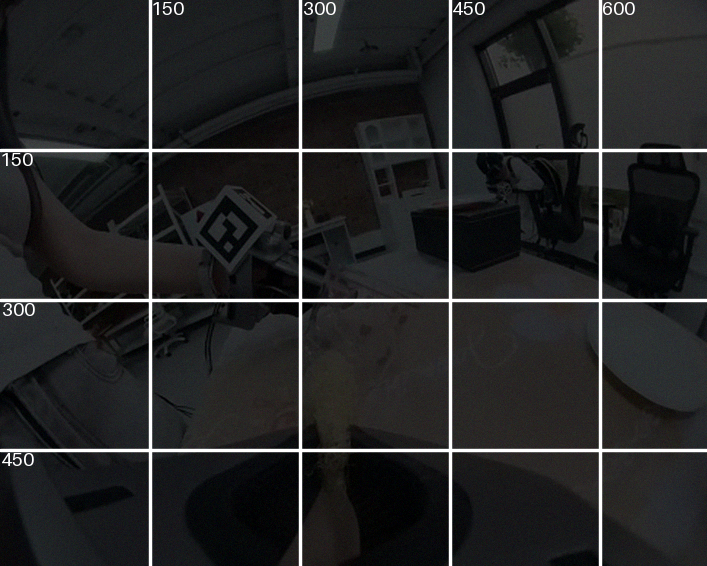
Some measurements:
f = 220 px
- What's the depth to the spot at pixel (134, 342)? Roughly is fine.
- It's about 244 cm away.
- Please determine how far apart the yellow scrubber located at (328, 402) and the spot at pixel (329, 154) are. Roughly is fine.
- Close to 334 cm.
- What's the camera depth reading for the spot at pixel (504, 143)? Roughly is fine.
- The camera is 161 cm from the spot at pixel (504, 143).
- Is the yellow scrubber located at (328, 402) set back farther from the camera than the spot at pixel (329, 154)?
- No
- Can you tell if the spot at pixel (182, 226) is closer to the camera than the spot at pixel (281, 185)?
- Yes
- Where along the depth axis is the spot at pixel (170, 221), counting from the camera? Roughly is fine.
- Close to 255 cm.
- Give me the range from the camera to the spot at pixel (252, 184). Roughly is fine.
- About 277 cm.
